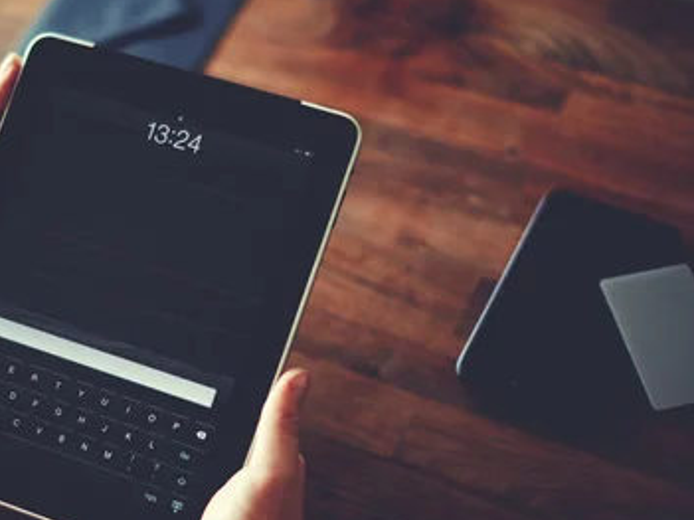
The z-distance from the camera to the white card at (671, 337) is 91.7 centimetres.
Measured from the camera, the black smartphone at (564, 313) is 92.5 centimetres away.
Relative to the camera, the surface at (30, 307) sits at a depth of 86.5 centimetres.
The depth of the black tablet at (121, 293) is 86.0 centimetres.
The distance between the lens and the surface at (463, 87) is 98.5 centimetres.
